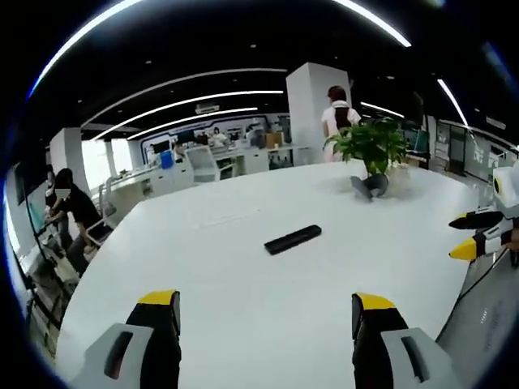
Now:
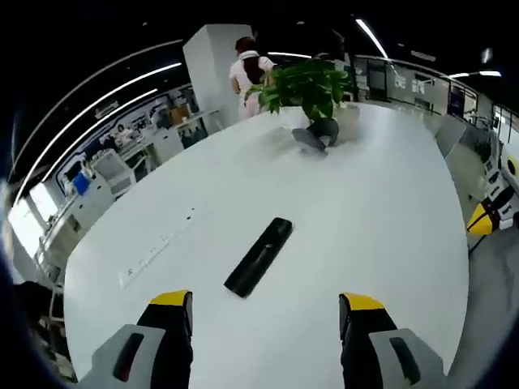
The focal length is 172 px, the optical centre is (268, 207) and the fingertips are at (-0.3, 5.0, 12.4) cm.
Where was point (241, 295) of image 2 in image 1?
[272, 253]
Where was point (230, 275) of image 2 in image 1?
[270, 241]
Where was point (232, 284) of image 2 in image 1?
[268, 246]
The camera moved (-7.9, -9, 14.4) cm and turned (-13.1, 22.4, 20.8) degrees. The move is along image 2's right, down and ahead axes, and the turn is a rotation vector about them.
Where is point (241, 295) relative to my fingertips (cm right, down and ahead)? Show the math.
Match in image 1: (272, 253)
Lens distortion: too large to triangulate
Estimated depth ≈ 21.7 cm
Right of the camera ≈ -3.8 cm
Down from the camera ≈ 12.3 cm
From the fingertips = (right, down, depth) - fingertips = (-3.8, 12.3, 21.7) - (-0.3, 5.0, 12.4) = (-3.5, 7.3, 9.3) cm
Between the fingers? no
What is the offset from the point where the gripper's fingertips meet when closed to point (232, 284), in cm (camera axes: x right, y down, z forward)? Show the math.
Match in image 1: (268, 246)
Lens distortion: too large to triangulate
Estimated depth ≈ 22.9 cm
Right of the camera ≈ -5.2 cm
Down from the camera ≈ 11.2 cm
From the fingertips = (right, down, depth) - fingertips = (-5.2, 11.2, 22.9) - (-0.3, 5.0, 12.4) = (-4.9, 6.2, 10.5) cm
Between the fingers? no
